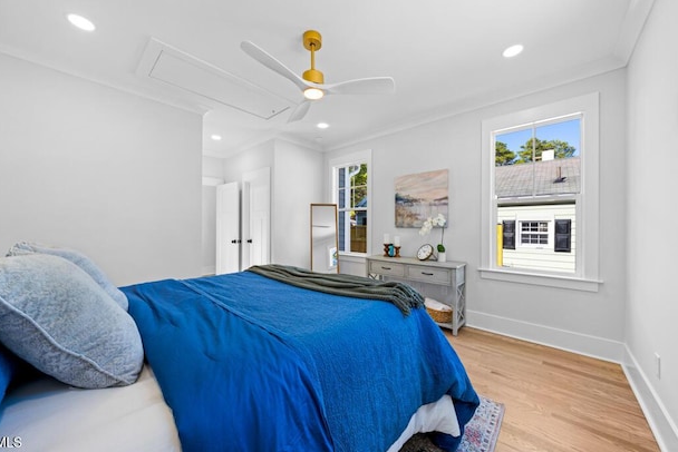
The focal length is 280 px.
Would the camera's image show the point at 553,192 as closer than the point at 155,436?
No

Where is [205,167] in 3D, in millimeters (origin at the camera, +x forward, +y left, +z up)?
(5348, 2551, 1119)

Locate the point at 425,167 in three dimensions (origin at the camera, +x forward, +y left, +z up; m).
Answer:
(3.62, -1.12, 0.76)

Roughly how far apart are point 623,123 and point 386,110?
2.22 metres

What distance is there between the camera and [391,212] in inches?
156

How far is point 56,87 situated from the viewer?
2.46 m

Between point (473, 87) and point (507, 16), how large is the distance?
98cm

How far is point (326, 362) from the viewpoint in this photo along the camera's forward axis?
3.33 ft

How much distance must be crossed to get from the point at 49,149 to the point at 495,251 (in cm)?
437

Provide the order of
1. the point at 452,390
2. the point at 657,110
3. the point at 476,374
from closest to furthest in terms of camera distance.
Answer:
the point at 452,390
the point at 657,110
the point at 476,374

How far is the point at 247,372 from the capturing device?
2.73ft

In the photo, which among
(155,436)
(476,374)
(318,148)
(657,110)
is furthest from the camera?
(318,148)

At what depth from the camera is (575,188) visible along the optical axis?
2.62m

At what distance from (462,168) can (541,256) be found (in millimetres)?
1248

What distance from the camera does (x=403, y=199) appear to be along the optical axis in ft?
12.5

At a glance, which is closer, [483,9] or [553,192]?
[483,9]

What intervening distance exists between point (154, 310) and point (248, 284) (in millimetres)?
667

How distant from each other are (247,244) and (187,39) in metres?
3.19

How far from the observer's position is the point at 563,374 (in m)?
2.23

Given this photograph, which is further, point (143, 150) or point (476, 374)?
point (143, 150)

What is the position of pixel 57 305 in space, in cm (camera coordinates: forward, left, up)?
(75, 75, -21)

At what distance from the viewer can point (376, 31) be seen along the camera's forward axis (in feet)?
6.81

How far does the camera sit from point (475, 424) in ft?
5.51
